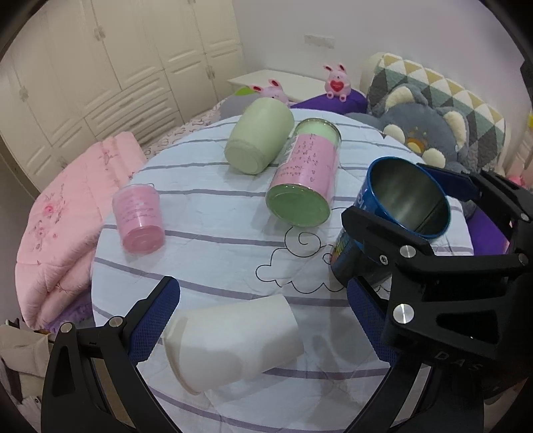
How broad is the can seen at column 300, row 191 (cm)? Something like 5.8 centimeters.
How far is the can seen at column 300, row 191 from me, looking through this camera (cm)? Approximately 18.0 centimeters.
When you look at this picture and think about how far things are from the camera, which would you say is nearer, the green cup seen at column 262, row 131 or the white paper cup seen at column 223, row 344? Pretty sure it's the white paper cup.
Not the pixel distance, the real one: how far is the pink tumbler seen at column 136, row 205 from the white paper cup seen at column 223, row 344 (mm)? That's roughly 186 millimeters.
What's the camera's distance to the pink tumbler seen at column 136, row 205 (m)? 0.209 meters, roughly.
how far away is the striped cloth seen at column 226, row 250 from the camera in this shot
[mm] Depth: 217 millimeters.
